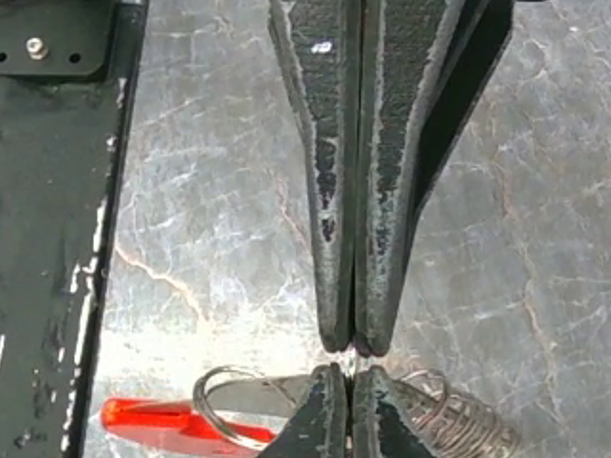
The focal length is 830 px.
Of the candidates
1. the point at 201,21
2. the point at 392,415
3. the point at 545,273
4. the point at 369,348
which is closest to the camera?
the point at 392,415

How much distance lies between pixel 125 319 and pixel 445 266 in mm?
154

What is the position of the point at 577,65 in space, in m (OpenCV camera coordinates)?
(0.141, -0.084, 0.425)

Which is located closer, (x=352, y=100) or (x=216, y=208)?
(x=352, y=100)

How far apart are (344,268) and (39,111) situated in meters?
0.347

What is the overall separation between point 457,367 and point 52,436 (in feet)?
0.610

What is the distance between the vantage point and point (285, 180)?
0.416 meters

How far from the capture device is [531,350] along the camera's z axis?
36.8cm

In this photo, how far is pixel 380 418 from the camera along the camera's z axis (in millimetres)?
112

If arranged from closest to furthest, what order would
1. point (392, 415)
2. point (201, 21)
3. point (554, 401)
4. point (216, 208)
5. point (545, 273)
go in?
point (392, 415)
point (554, 401)
point (545, 273)
point (216, 208)
point (201, 21)

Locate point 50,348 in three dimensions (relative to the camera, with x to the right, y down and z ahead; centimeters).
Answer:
(-11.9, 5.7, 39.2)

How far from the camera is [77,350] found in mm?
391

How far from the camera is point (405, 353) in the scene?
0.373m

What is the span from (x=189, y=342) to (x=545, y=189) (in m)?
0.186

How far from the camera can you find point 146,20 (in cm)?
46.6

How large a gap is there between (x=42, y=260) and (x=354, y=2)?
0.321 m

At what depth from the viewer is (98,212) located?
41.8cm

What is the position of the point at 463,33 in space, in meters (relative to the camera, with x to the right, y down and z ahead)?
(0.027, -0.033, 0.143)

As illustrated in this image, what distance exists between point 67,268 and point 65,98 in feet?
0.313

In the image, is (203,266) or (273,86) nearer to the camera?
(203,266)

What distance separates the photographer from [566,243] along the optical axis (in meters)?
0.387

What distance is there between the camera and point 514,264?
386mm

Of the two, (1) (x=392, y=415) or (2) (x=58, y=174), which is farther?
(2) (x=58, y=174)
